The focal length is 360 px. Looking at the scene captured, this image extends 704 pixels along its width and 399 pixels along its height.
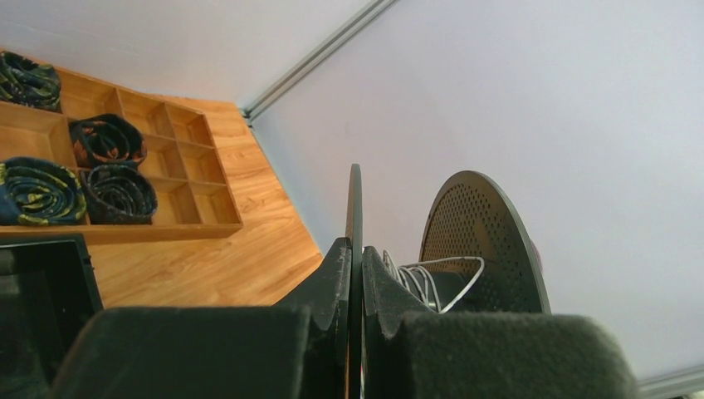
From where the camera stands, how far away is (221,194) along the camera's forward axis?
0.68m

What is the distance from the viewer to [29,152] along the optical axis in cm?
46.4

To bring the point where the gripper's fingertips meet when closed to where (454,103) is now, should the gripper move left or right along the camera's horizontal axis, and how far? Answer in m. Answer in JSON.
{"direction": "right", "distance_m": 0.219}

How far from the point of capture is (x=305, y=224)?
1009mm

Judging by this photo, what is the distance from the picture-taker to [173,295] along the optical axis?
1.759 ft

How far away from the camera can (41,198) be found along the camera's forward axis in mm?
420

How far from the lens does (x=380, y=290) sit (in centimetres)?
9.1

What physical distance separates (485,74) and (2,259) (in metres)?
0.83

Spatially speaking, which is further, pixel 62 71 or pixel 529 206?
pixel 529 206

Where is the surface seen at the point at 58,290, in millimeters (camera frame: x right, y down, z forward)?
(-340, 99, 401)

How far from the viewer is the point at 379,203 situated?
918mm

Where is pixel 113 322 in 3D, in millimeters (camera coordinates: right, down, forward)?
(-23, 11, 33)

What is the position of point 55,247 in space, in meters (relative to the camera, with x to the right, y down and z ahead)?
(-0.324, 0.047, 0.378)

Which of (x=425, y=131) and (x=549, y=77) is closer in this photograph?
(x=549, y=77)

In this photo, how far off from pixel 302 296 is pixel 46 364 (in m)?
0.46

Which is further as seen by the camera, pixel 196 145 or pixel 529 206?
pixel 529 206

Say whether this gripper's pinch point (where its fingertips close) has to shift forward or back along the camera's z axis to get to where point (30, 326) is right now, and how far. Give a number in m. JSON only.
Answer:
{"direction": "forward", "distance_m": 0.233}

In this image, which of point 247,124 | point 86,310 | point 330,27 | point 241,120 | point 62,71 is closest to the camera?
point 86,310

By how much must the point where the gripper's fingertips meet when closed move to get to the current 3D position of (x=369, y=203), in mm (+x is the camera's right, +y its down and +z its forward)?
(28, -18, 779)

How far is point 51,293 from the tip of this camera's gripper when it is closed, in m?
0.45

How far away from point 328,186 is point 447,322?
0.94 metres

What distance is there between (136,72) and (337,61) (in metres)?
0.45

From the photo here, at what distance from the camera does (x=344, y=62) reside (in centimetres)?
89.2

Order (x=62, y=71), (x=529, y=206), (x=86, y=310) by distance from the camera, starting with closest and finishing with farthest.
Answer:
1. (x=86, y=310)
2. (x=62, y=71)
3. (x=529, y=206)

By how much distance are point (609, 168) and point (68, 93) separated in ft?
3.20

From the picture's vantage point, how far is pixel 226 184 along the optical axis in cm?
67.9

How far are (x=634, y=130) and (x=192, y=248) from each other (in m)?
0.85
